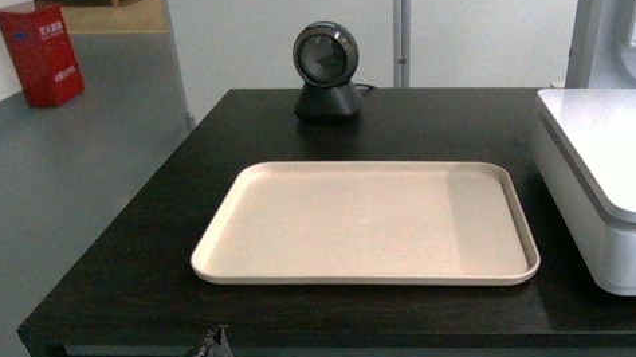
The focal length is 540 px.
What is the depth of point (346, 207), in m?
0.561
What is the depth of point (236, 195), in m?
0.571
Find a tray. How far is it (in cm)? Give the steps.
Pixel: (366, 222)
Edges: (209, 223), (527, 223)
Size in the image = 527 − 209 = 318 px
True size ≈ 30.1 cm
Depth = focal length × true size / size in the image = 540 × 30.1 / 318 = 51.1 cm
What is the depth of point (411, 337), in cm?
40.1
